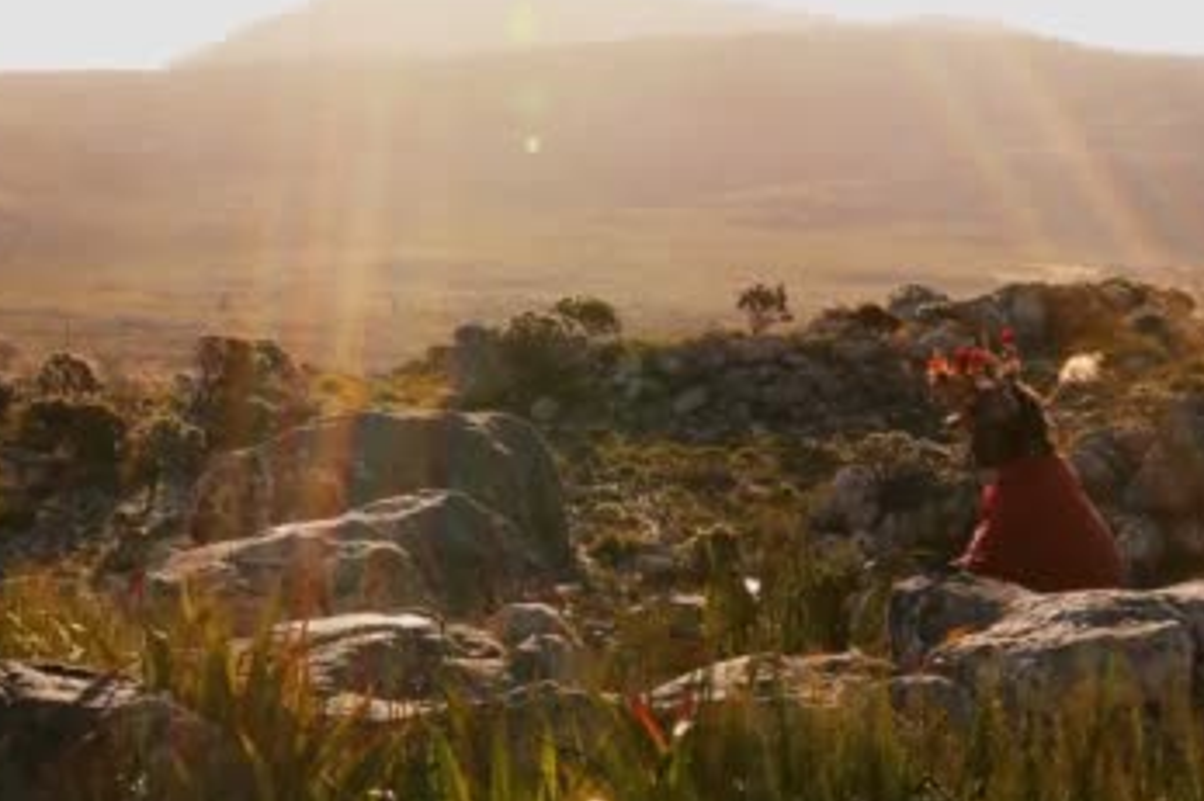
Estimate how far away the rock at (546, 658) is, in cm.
790.4
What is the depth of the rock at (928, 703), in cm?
702.0
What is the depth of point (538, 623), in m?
9.117
